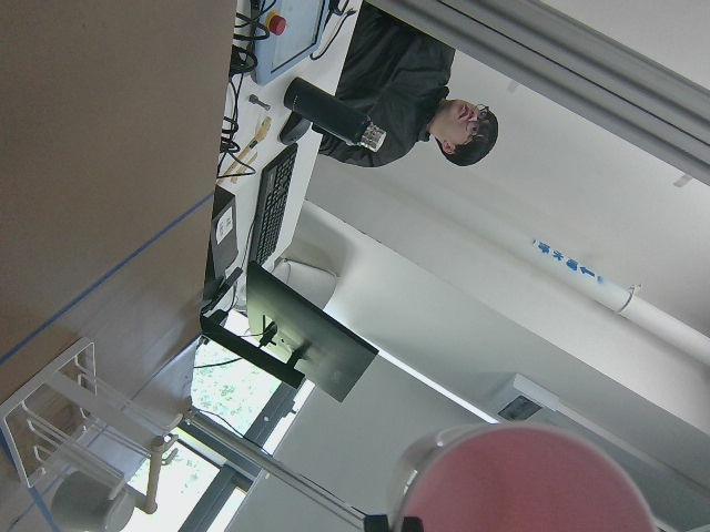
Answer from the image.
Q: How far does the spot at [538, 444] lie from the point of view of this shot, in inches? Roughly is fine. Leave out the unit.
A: 8
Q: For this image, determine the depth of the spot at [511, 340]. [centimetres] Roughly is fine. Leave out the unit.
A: 244
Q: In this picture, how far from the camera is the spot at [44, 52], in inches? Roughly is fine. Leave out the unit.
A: 15
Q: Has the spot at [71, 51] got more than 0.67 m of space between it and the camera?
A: No
